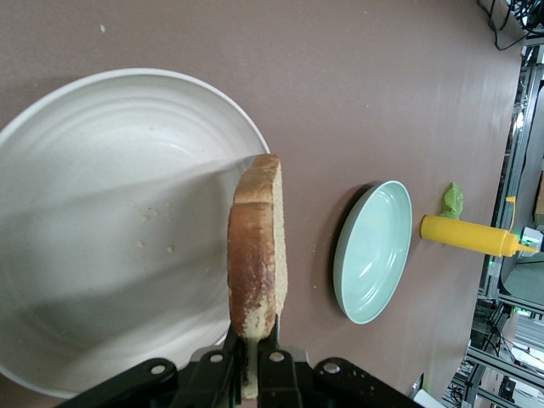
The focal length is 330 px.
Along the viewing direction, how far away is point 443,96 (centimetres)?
61.3
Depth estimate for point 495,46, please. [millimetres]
834
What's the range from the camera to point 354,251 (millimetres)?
445
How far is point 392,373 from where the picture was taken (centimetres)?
68.8
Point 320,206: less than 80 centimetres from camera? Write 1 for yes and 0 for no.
1
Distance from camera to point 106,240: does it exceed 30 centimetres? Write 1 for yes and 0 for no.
0
